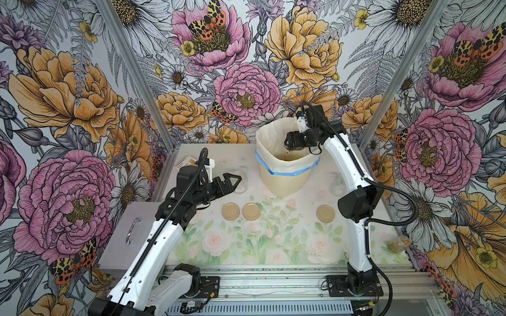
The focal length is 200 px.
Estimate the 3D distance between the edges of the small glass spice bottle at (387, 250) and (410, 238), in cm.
9.8
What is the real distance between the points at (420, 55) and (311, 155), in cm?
62.3
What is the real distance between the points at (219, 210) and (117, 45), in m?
0.805
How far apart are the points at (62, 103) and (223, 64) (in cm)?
58.8
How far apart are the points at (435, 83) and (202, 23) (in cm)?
92.9
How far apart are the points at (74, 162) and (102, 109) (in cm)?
22.4
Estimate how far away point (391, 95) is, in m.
0.985
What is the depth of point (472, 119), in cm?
63.2
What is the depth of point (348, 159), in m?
0.588
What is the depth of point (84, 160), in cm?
64.6
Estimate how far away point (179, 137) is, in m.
1.233
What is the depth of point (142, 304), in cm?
40.0
